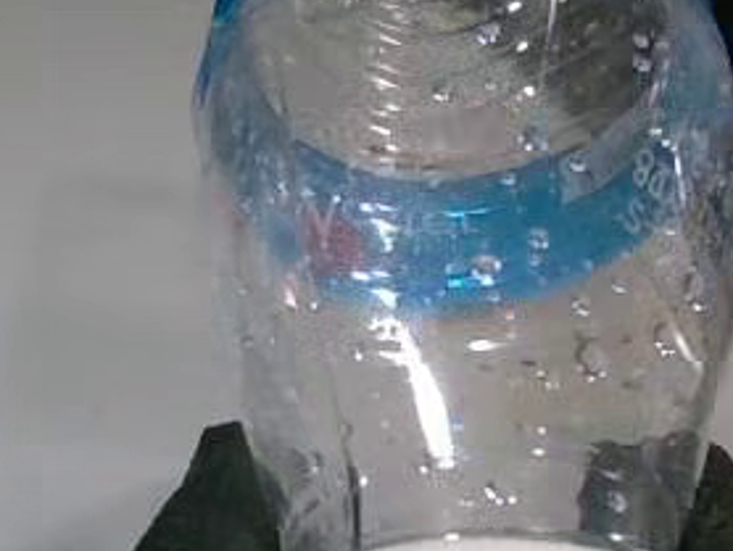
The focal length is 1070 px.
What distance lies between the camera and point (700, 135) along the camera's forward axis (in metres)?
0.089

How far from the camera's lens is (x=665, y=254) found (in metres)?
0.083

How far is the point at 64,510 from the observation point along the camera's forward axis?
209 millimetres

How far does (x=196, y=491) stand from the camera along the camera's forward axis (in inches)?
3.12

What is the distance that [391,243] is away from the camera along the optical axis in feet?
0.263

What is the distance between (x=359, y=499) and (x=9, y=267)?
0.246m

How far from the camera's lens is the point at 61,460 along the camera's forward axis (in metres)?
0.223

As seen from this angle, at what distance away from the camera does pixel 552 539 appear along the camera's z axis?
6.4cm

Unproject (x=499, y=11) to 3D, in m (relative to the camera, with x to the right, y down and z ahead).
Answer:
(0.011, -0.021, 0.089)

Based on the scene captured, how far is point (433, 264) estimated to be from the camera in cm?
7.9

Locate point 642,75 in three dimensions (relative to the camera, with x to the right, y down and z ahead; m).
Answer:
(0.022, -0.016, 0.088)

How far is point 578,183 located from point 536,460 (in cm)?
2.4

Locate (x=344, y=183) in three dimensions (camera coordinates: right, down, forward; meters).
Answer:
(-0.002, -0.007, 0.083)

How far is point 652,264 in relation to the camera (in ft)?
0.267
